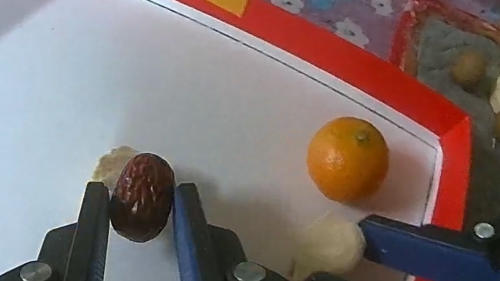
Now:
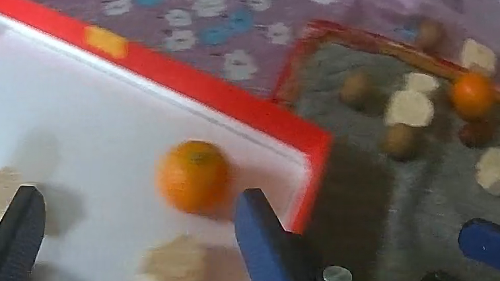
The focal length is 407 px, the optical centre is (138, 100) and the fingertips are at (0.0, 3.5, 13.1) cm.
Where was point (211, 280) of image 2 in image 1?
[365, 277]
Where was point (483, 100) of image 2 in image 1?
out of view
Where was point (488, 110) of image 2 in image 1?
out of view
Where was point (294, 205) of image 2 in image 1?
[434, 192]
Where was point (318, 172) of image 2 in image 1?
[464, 157]
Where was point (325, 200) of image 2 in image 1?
[470, 187]
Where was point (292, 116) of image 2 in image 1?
[433, 94]
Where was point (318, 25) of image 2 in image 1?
out of view
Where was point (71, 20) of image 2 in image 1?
out of view
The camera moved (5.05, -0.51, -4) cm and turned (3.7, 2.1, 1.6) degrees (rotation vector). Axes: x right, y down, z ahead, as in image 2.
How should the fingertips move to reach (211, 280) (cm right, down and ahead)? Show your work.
Match in image 1: (365, 277)
Lens distortion: too large to triangulate
Depth ≈ 16.5 cm
Right of the camera ≈ 3.2 cm
Down from the camera ≈ 7.9 cm
From the fingertips = (right, down, depth) − fingertips = (3.2, 7.9, 16.5) − (0.0, 3.5, 13.1) = (3.2, 4.4, 3.4) cm
Is that point where the fingertips would close? no
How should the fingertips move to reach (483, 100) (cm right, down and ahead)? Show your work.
Match in image 1: out of view, so can't triangulate
Depth ≈ 20.6 cm
Right of the camera ≈ 23.8 cm
Down from the camera ≈ 0.1 cm
From the fingertips = (right, down, depth) − fingertips = (23.8, 0.1, 20.6) − (0.0, 3.5, 13.1) = (23.8, -3.4, 7.5) cm
Is that point where the fingertips would close? no
